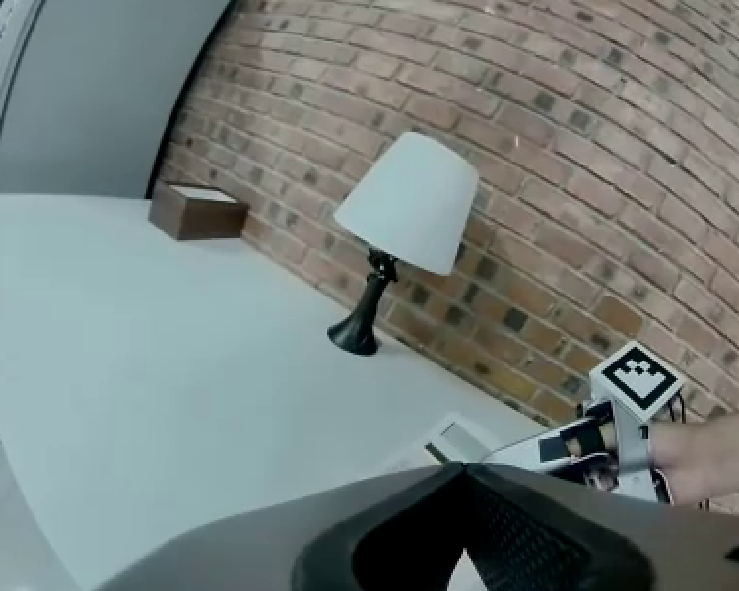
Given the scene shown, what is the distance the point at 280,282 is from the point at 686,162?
885 millimetres

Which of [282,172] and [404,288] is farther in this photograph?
[282,172]

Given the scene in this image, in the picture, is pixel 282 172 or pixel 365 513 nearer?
pixel 365 513

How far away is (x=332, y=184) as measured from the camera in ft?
2.241

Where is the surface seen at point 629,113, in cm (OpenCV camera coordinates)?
(46.6, -37.7, 38.2)

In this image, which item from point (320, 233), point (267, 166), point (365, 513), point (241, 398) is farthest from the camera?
point (267, 166)

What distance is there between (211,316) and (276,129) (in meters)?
0.531

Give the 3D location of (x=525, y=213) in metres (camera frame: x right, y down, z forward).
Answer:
(0.287, -0.164, 0.503)

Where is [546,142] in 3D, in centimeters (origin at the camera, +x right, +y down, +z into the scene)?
(31.8, -30.5, 46.8)

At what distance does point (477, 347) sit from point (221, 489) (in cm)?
49.7

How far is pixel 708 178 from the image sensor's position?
0.317 meters

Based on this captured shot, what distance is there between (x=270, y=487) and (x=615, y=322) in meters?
0.611

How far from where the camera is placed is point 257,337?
1.508 ft

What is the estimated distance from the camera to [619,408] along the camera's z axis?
0.525ft

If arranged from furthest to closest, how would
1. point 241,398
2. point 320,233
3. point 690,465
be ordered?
1. point 320,233
2. point 241,398
3. point 690,465

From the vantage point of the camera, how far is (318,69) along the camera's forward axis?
67.6 centimetres

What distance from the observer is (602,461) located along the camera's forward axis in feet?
0.531

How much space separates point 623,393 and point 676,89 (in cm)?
66.2

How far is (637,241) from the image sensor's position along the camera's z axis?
0.406m

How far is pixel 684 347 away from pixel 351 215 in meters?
0.681

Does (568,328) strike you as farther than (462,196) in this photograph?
Yes

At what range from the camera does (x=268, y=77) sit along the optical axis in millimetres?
745

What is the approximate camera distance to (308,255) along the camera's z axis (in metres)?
0.731
